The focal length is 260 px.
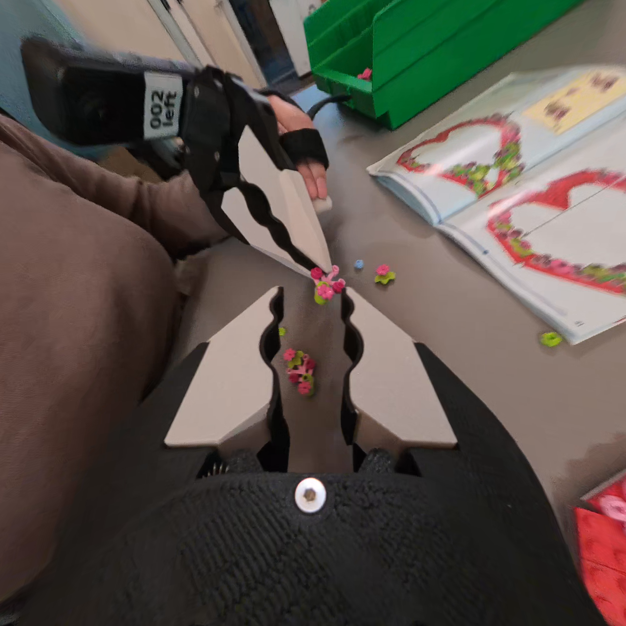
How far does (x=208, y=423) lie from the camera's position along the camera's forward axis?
0.067 meters

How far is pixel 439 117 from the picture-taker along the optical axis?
289mm

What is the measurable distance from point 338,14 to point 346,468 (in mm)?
549

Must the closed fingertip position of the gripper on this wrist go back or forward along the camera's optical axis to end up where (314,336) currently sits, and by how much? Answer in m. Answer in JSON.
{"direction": "forward", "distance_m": 0.062}

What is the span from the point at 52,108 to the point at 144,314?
0.483 ft

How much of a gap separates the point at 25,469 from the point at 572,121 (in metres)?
0.425

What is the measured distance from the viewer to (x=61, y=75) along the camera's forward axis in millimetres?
124

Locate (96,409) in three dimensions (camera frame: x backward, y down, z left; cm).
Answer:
(-18.1, 6.6, 14.9)

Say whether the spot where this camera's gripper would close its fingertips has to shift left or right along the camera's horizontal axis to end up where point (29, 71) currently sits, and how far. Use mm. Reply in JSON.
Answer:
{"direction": "left", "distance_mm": 136}

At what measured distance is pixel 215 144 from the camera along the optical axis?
17.9 centimetres

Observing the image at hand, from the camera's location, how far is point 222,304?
0.947ft

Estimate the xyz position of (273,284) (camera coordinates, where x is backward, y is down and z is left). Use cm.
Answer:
(-26.9, -2.9, 4.1)

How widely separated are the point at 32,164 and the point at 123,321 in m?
0.177

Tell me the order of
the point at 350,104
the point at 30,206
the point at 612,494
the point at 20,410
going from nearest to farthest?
the point at 612,494
the point at 20,410
the point at 30,206
the point at 350,104

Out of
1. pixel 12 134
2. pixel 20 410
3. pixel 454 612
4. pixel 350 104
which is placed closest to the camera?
pixel 454 612

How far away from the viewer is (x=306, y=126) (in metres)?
0.189

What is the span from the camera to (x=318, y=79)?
39.0 cm

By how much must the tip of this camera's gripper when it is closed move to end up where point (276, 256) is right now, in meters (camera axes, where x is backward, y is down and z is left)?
(-0.026, -0.025, 0.025)

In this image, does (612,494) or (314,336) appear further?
(314,336)

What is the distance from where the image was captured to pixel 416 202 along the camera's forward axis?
0.226 m

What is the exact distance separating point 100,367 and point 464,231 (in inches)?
11.12

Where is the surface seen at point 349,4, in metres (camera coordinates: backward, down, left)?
(-0.361, -0.424, -0.050)

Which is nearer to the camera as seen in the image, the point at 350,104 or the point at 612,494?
the point at 612,494

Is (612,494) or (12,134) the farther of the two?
(12,134)

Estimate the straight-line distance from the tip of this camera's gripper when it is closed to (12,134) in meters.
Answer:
0.325

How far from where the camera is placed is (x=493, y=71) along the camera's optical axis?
0.288m

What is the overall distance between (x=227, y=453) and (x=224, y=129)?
0.188 meters
